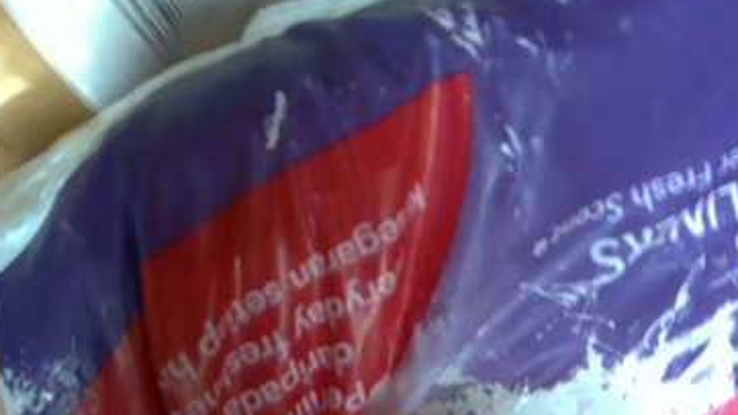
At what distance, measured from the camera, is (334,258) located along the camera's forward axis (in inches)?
3.14

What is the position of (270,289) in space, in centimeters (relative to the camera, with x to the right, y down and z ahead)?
(-1.1, 0.9, 7.5)

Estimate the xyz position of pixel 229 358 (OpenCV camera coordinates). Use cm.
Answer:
(-1.5, 1.7, 7.2)

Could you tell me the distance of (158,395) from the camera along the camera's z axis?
2.82 inches

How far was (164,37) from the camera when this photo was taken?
0.145 metres

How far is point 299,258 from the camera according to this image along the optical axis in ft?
0.255

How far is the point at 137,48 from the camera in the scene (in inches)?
5.69

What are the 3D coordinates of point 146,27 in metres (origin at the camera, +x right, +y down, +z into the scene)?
(-0.050, -0.041, 0.144)

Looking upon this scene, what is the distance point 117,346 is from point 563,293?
9.3 centimetres

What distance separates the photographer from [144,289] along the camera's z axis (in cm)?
7.4

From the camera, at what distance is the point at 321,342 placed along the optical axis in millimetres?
75

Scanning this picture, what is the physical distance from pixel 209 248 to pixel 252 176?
1.1 centimetres

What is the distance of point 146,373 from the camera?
7.3 cm

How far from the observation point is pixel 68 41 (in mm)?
141
